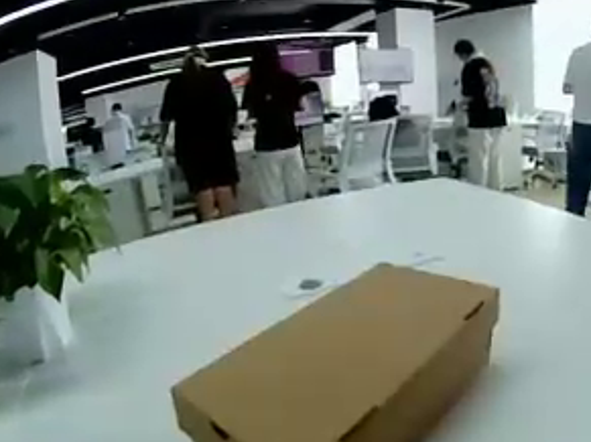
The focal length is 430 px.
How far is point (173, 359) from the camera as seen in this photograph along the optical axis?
1.779 feet

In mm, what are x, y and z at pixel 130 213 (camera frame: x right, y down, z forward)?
(-1306, -99, 3231)

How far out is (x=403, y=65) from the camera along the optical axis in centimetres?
411.7

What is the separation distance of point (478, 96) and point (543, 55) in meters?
2.738

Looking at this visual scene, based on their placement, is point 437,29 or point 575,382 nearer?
point 575,382

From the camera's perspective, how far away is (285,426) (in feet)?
0.870

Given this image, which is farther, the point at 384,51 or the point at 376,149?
the point at 384,51

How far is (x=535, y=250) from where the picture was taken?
2.321 feet

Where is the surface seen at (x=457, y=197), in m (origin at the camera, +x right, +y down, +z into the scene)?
(0.446, -0.074, 1.135)

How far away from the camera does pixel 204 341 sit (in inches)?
22.74

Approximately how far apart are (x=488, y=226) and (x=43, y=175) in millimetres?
872

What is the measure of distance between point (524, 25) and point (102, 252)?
640.0 cm

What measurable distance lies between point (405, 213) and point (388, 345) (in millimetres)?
727

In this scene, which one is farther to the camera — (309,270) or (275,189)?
(275,189)

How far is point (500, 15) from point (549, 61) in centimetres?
126.3

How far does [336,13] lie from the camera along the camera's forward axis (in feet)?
22.750

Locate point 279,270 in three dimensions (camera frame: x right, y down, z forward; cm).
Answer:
(-3.0, 9.0, 78.6)

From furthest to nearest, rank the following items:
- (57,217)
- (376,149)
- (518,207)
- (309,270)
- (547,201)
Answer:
(547,201), (376,149), (518,207), (309,270), (57,217)

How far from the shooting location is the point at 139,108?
258.65 inches

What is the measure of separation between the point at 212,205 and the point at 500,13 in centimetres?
550.4

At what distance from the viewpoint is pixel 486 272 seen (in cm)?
64.6

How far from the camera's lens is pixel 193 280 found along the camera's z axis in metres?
0.807

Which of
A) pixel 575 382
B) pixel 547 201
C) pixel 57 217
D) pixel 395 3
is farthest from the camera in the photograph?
pixel 395 3
